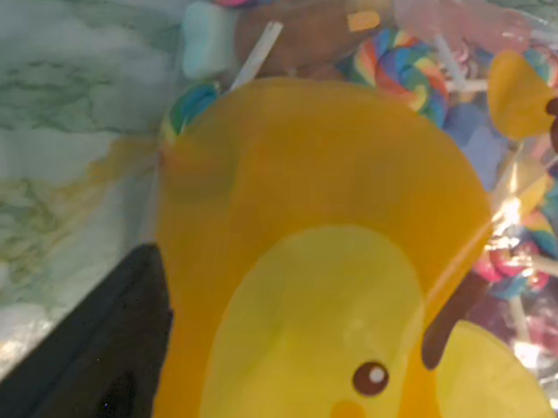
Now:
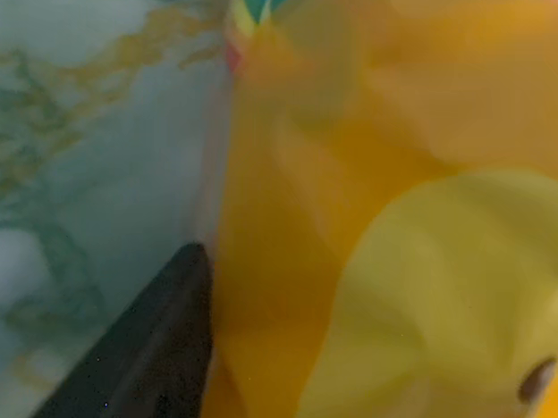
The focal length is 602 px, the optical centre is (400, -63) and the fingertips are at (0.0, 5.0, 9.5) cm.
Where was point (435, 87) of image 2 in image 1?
[283, 179]
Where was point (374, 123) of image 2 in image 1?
[241, 208]
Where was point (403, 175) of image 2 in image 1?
[268, 237]
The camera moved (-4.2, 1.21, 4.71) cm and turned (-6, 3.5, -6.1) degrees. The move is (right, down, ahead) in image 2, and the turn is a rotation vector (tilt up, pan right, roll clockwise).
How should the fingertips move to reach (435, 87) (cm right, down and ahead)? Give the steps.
Match in image 1: (283, 179)
Lens distortion: small
Without the rotation = (283, 179) rotated by (6, -3.5, 6.1) degrees = (228, 96)
Parallax in x = 228 - 435 = -207 px
Pixels from centre = 228 - 400 = -172 px
Depth = (focal length × move right - pixels from centre × move ahead) / parallax = (602 × (-4.2) - (-172) × 4.71) / (-207) = (-2528.4 - (-810.12)) / (-207) = -1718.28 / (-207) = 8.3 cm
Right of the camera ≈ 0.5 cm
Down from the camera ≈ 1.9 cm
From the fingertips = (right, down, depth) - fingertips = (0.5, 1.9, 8.3) - (0.0, 5.0, 9.5) = (0.5, -3.1, -1.2) cm
Would the fingertips close on that exact spot? no
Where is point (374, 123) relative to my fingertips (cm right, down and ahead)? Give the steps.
Match in image 1: (241, 208)
Lens distortion: small
Without the rotation = (241, 208) rotated by (6, -3.5, 6.1) degrees = (184, 120)
Parallax in x = 184 - 374 = -190 px
Pixels from centre = 184 - 400 = -216 px
Depth = (focal length × move right - pixels from centre × move ahead) / parallax = (602 × (-4.2) - (-216) × 4.71) / (-190) = (-2528.4 - (-1017.36)) / (-190) = -1511.04 / (-190) = 8.0 cm
Right of the camera ≈ -0.3 cm
Down from the camera ≈ 2.3 cm
From the fingertips = (right, down, depth) - fingertips = (-0.3, 2.3, 8.0) - (0.0, 5.0, 9.5) = (-0.3, -2.7, -1.5) cm
Would the fingertips close on that exact spot? no
